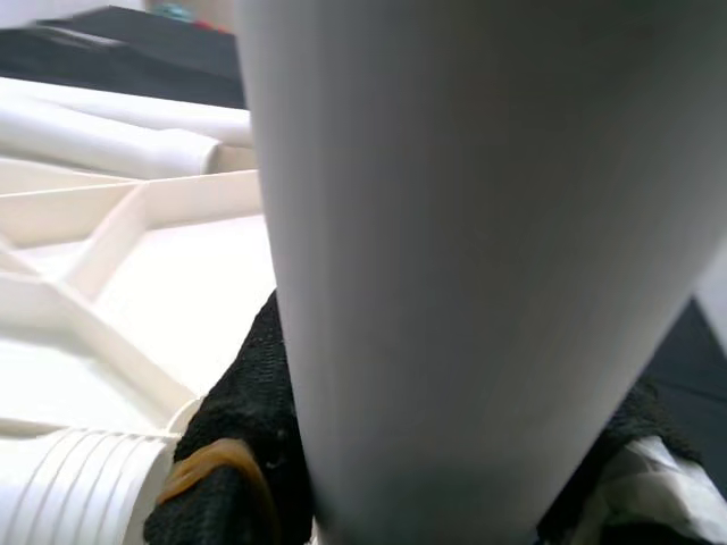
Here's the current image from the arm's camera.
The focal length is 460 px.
With the spot at (641,235) as zero, what's the depth of the spot at (68,450) in cm? Number only.
Answer:
8.4
hey which is further back, the spot at (159,315) or the spot at (524,150)
Answer:
spot at (159,315)
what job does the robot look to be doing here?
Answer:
It seems to be putting together a white plastic unit from panels and tubes.
In this picture, how far from the camera is the spot at (65,501) in cm? Number only.
Answer:
11.7
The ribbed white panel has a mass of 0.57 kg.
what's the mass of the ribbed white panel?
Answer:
0.57 kg
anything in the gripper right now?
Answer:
a smooth white/grey tube
The spot at (30,110) vs the leg at (453,227), which is nearer the lens?
Answer:
leg at (453,227)
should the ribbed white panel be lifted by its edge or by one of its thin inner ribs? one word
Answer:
edge
